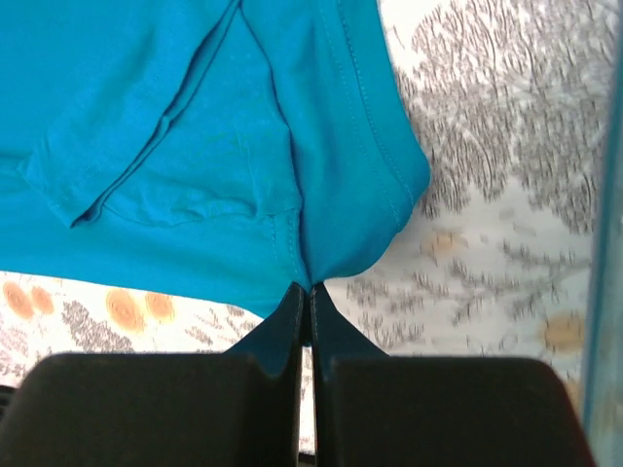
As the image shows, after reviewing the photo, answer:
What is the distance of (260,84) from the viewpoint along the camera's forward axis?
18.3 cm

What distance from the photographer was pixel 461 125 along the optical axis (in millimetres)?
157

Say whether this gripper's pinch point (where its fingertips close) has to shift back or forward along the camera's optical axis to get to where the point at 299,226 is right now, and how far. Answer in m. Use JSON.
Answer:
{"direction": "forward", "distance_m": 0.041}

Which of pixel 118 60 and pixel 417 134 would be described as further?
pixel 118 60

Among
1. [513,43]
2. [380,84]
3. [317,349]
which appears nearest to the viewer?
[317,349]

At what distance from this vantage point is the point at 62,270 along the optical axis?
284mm

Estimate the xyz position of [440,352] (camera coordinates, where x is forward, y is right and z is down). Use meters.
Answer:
(0.199, 0.067, 0.060)

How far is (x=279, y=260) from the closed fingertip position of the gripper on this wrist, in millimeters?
63

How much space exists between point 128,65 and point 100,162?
65mm

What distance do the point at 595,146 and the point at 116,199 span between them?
25.3 centimetres

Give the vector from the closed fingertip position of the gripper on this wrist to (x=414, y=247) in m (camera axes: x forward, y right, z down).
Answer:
(0.035, 0.051, -0.014)

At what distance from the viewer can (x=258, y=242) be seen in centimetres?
21.4

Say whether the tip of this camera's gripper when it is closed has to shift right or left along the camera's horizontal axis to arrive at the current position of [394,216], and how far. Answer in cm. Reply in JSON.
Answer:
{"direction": "right", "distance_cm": 3.9}

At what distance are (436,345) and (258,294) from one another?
0.102 metres

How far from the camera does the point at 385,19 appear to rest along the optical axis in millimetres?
154

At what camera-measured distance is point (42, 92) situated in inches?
9.37

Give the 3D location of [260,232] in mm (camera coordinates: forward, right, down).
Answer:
(212, -28, -3)

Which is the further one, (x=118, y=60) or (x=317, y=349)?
(x=118, y=60)

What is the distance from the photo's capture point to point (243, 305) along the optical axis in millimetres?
232

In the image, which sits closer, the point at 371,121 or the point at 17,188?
the point at 371,121

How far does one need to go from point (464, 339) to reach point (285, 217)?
0.358ft

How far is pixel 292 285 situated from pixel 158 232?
0.137 meters

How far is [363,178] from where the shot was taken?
6.91 inches

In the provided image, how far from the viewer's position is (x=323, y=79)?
0.558ft

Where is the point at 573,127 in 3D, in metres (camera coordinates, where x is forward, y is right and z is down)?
(0.142, 0.098, -0.041)

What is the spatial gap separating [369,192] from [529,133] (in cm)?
6.7

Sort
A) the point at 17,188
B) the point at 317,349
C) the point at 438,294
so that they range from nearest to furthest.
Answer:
the point at 317,349 → the point at 438,294 → the point at 17,188
